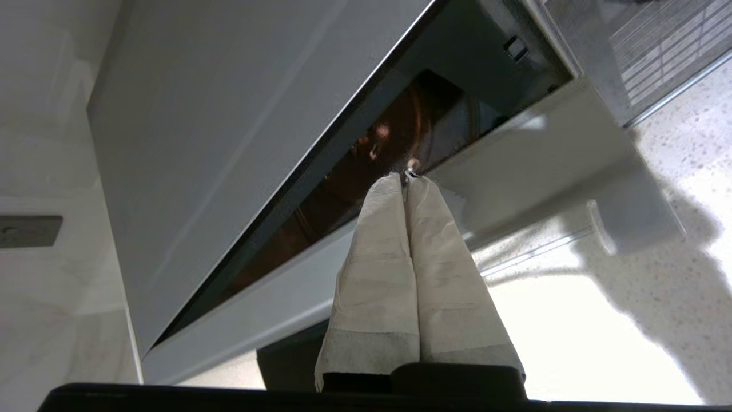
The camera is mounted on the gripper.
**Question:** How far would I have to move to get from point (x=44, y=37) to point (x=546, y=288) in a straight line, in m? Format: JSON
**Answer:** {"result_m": 0.598}

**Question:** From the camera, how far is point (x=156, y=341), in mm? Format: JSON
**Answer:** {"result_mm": 295}

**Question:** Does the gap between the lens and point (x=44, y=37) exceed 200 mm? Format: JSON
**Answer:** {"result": true}

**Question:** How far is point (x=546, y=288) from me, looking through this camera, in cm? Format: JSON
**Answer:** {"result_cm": 37.4}

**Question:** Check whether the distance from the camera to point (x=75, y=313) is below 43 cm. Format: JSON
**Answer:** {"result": false}

